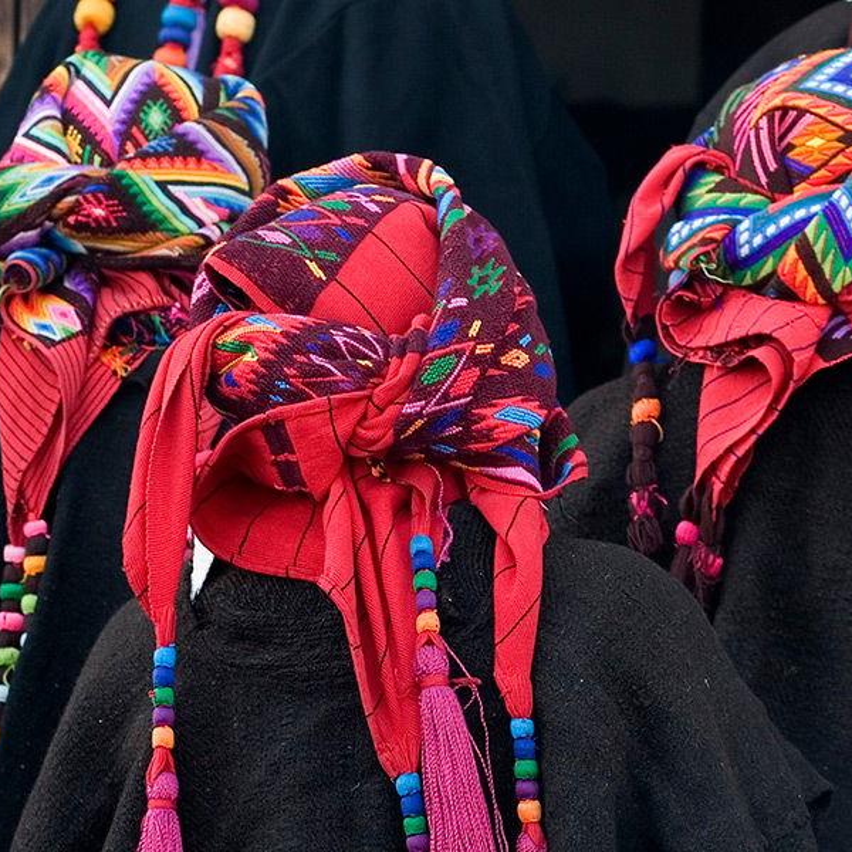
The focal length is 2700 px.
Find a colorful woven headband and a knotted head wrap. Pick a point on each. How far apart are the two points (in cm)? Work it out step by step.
Colorful woven headband: pixel (800, 288), depth ≈ 196.3 cm
Knotted head wrap: pixel (64, 287), depth ≈ 212.8 cm
Gap across the image ≈ 56.1 cm
Depth gap = 212.8 − 196.3 = 16.5 cm
Distance = √(gap across the image² + depth gap²) = √(56.1² + 16.5²) = 58.5 cm
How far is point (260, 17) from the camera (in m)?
2.462
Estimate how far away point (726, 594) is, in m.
1.984
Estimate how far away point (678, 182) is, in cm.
202.9
